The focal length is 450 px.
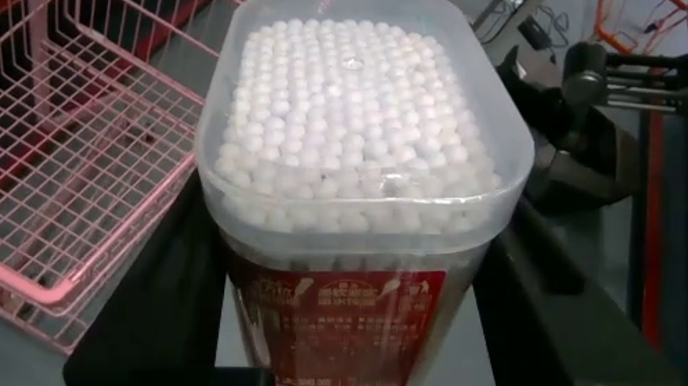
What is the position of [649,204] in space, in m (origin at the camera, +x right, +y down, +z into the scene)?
(1.198, 0.041, 1.913)

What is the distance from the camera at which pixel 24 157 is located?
3.484 ft

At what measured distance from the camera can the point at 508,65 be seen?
1.697m

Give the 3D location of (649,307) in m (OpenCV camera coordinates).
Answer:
(1.042, 0.393, 1.680)

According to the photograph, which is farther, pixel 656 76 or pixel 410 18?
pixel 656 76

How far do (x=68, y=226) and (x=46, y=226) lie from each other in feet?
0.163

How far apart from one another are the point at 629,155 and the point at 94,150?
5.816 ft

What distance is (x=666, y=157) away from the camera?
6.877ft

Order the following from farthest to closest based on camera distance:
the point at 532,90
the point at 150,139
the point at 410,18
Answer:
the point at 532,90
the point at 150,139
the point at 410,18

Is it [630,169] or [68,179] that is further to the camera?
[630,169]

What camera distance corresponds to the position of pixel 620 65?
1485mm

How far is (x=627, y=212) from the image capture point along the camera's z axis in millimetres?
1904

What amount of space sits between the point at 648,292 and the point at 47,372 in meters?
1.880

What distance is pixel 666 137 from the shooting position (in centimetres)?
215.9

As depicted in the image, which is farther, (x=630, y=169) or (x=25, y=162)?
(x=630, y=169)

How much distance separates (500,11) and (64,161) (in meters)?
1.945

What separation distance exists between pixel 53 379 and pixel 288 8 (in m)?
1.195

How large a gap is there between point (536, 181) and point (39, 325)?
146.3 centimetres

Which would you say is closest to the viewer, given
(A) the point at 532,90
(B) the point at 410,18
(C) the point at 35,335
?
(B) the point at 410,18

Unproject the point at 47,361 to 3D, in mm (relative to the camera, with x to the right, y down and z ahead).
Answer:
(-687, 392, 1008)

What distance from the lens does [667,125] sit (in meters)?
2.196

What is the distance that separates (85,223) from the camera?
1118 mm

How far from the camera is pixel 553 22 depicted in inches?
90.19
